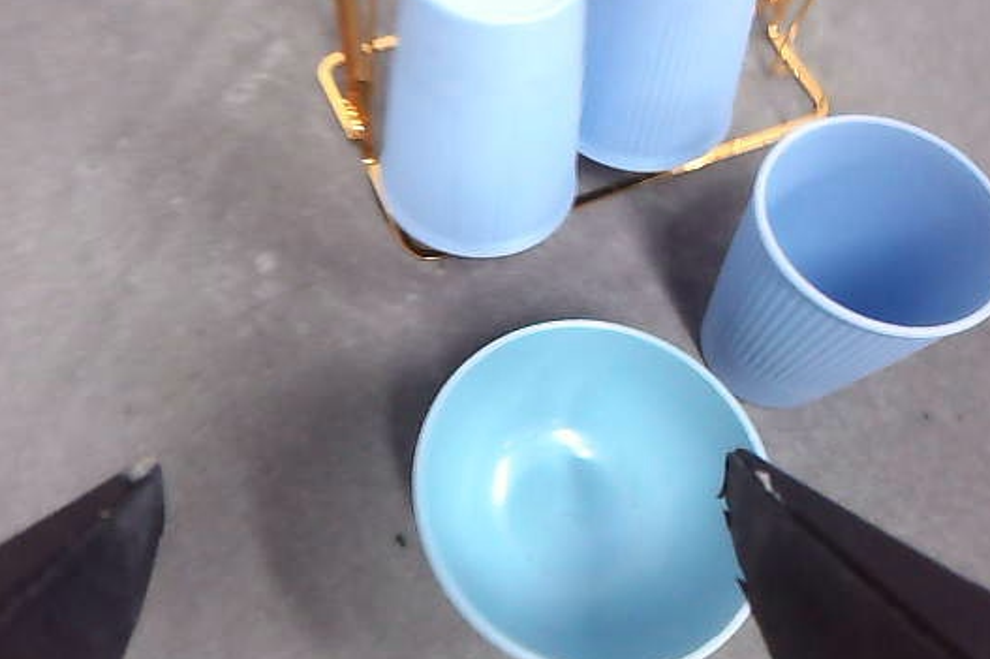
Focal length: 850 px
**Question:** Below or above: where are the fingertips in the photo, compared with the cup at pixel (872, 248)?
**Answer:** The fingertips appear below the cup at pixel (872, 248) in the photo.

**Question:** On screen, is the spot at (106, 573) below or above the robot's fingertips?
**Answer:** The spot at (106, 573) appears below the robot's fingertips in the image.

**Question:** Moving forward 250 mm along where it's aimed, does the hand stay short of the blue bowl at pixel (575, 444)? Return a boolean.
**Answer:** False

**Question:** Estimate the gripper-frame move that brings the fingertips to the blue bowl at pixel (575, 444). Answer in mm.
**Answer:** The fingertips will meet the blue bowl at pixel (575, 444) after a gripper-frame move of 51 mm to the right, 111 mm down and 190 mm forward.

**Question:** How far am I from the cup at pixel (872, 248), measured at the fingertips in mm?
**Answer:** From the fingertips, the distance to the cup at pixel (872, 248) comes to 266 mm.

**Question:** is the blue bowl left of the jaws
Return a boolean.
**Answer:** False

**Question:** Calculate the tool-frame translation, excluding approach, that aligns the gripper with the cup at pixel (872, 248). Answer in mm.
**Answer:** The in-plane displacement from the gripper axis to the cup at pixel (872, 248) amounts to 163 mm to the right and 34 mm down.

